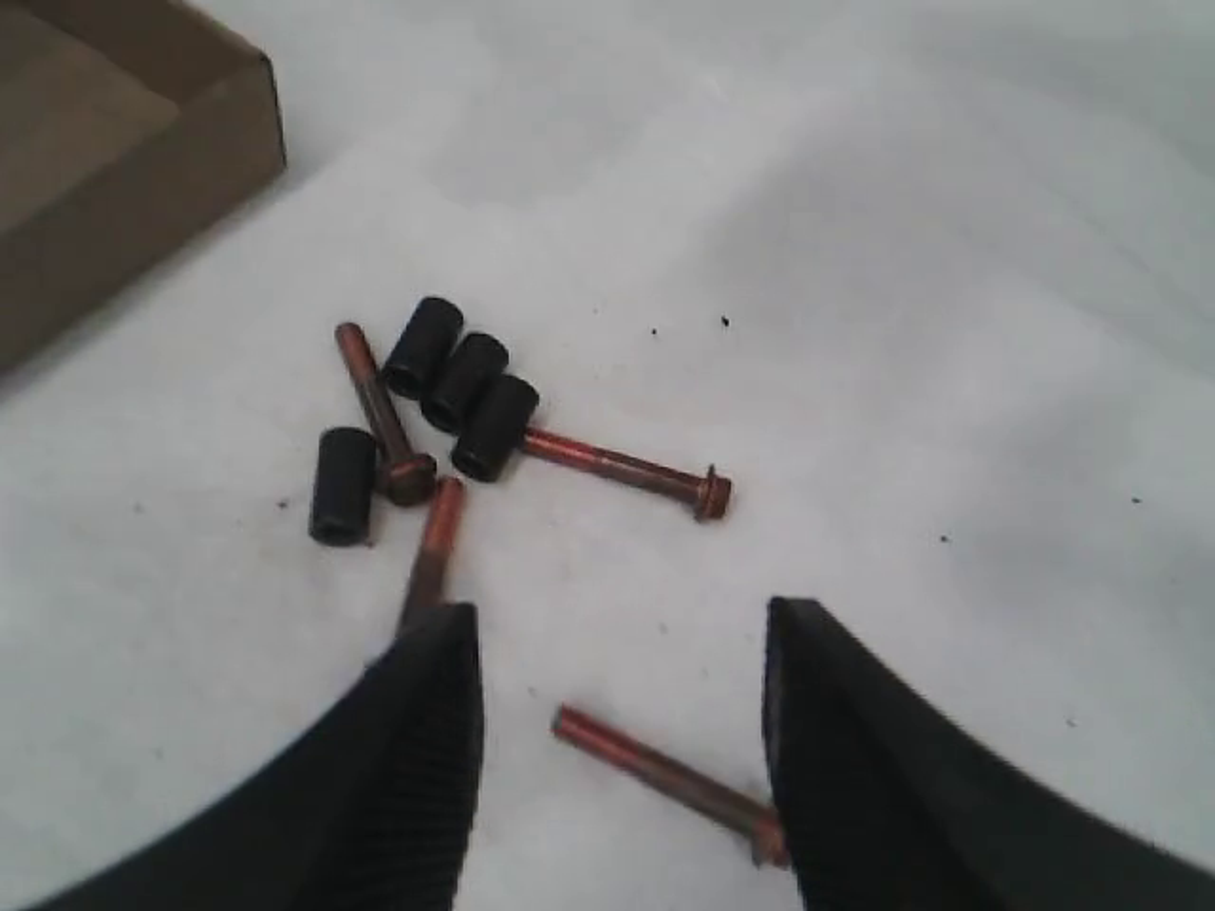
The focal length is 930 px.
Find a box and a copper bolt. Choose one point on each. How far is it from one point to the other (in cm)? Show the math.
Box: at (137, 181), depth ≈ 29.0 cm
Copper bolt: at (707, 494), depth ≈ 30.7 cm
Offset in the image plane ≈ 20.2 cm
Depth offset = 30.7 - 29.0 = 1.7 cm
Straight-line distance = √(offset in the image plane² + depth offset²) = √(20.2² + 1.7²) = 20.3 cm
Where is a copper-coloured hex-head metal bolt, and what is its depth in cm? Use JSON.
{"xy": [407, 479], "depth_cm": 29.8}
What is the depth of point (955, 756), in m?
0.080
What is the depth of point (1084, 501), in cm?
34.0
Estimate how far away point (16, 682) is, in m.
0.261
